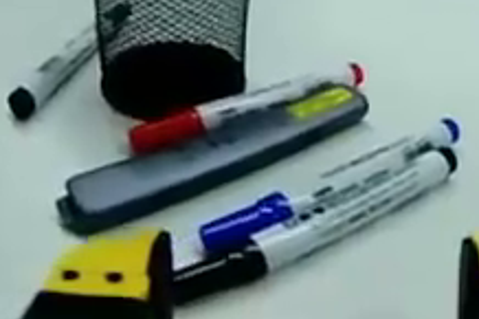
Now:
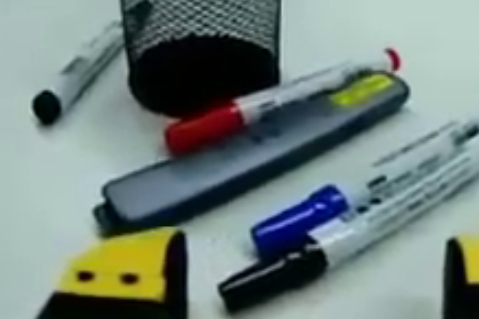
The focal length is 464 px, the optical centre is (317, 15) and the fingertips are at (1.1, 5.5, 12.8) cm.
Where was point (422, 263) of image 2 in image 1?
[362, 272]
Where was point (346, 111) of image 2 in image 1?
[302, 122]
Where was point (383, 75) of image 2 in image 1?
[343, 89]
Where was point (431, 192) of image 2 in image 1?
[375, 205]
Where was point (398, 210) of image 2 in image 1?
[341, 220]
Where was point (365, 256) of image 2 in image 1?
[308, 261]
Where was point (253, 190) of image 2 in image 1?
[208, 192]
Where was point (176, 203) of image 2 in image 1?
[134, 200]
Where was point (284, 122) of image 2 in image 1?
[241, 129]
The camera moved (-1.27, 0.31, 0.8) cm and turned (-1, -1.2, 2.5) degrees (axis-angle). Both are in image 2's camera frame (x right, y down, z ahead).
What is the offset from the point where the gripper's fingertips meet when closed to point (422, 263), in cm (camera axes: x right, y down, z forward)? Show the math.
Match in image 1: (362, 272)
Lens distortion: too large to triangulate
Depth ≈ 13.8 cm
Right of the camera ≈ 3.5 cm
Down from the camera ≈ 8.4 cm
From the fingertips = (right, down, depth) − fingertips = (3.5, 8.4, 13.8) − (1.1, 5.5, 12.8) = (2.4, 2.9, 1.0) cm
Is that point where the fingertips would close? no
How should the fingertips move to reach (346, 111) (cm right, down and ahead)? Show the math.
Match in image 1: (302, 122)
Lens distortion: small
Corrected for the turn = (302, 122) rotated by (1, 1.2, -2.5) degrees = (316, 114)
Shift in x = 316 − 346 = -30 px
Pixels from centre = 316 − 317 = -1 px
Depth = (focal length × move right − pixels from centre × move ahead) / shift = (464 × (-1.27) − (-1) × 0.8) / (-30) = (-589.28 − (-0.8)) / (-30) = -588.48 / (-30) = 19.6 cm
Right of the camera = (x − centre x) × depth / focal length = (346 − 317) × 19.6 / 464 = 1.2 cm
Down from the camera = (y − centre y) × depth / focal length = (111 − 15) × 19.6 / 464 = 4.1 cm
From the fingertips = (right, down, depth) − fingertips = (1.2, 4.1, 19.6) − (1.1, 5.5, 12.8) = (0.1, -1.4, 6.8) cm
Is that point where the fingertips would close? no
